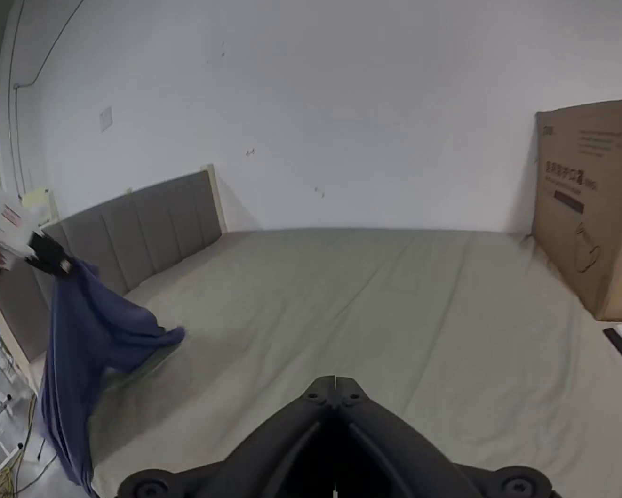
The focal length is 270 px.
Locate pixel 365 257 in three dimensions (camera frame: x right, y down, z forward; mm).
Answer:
(176, 27, 849)

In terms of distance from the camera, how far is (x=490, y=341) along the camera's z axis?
409 mm

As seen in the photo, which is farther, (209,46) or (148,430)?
(209,46)

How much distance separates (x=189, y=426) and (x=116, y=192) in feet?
7.055

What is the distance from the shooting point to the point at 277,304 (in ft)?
2.161

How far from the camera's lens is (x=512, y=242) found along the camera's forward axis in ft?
2.629

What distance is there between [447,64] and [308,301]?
0.995 meters

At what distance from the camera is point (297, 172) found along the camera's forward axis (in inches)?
47.17

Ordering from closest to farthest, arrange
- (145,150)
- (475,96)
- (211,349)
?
1. (211,349)
2. (475,96)
3. (145,150)

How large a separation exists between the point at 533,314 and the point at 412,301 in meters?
0.291

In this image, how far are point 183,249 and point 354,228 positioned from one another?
80.3cm

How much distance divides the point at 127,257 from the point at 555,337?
134.2 cm

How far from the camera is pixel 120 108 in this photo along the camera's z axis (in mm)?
1482

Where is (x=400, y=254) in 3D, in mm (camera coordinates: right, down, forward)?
(292, 16, 841)

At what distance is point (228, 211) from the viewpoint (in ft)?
4.704

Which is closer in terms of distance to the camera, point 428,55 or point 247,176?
point 428,55

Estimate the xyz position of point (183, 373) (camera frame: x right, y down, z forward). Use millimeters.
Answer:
(-261, 242, 463)

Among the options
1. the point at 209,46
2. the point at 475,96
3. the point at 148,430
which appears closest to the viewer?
the point at 148,430

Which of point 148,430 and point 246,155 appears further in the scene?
point 246,155

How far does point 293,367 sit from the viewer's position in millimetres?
449

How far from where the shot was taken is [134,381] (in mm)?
443

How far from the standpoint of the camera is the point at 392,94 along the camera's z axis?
0.914 m

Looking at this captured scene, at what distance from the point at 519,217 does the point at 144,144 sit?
84.49 inches
